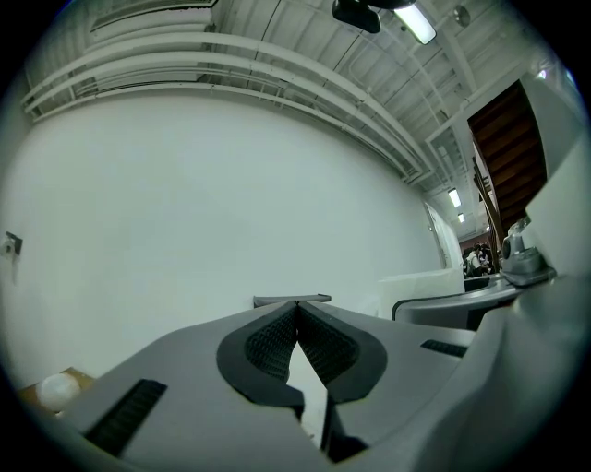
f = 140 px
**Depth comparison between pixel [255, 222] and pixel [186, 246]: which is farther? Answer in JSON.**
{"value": "pixel [255, 222]"}

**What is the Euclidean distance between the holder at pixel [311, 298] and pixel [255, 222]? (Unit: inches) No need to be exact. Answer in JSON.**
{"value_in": 16}

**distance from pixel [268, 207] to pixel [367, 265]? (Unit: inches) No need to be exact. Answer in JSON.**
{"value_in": 28}

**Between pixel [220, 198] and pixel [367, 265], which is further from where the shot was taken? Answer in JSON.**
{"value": "pixel [367, 265]"}

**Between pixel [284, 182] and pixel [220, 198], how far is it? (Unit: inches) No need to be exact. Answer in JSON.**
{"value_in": 15}

